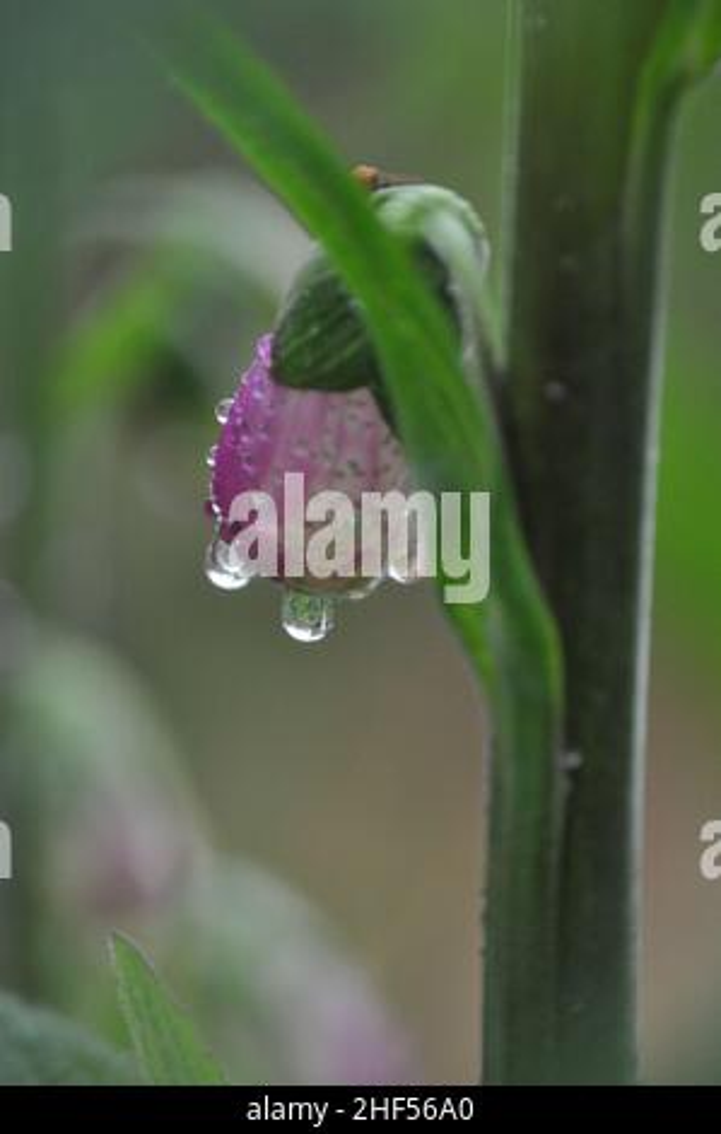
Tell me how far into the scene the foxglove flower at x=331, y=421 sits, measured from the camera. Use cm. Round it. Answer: 18 centimetres
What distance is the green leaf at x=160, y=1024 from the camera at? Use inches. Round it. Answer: 7 inches
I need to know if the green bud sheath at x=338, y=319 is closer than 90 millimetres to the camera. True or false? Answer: false
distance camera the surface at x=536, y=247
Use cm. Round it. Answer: 17 centimetres
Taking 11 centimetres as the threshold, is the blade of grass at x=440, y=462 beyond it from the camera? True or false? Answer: true
